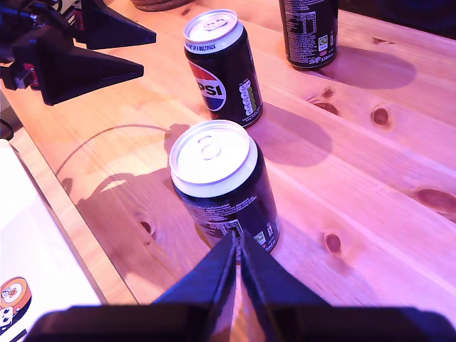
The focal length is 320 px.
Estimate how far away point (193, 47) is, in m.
0.305
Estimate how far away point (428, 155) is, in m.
0.298
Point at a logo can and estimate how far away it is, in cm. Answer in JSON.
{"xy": [221, 68], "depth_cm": 31.1}
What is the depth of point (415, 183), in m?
0.284
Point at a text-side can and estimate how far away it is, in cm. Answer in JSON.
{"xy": [221, 182], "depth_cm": 19.4}
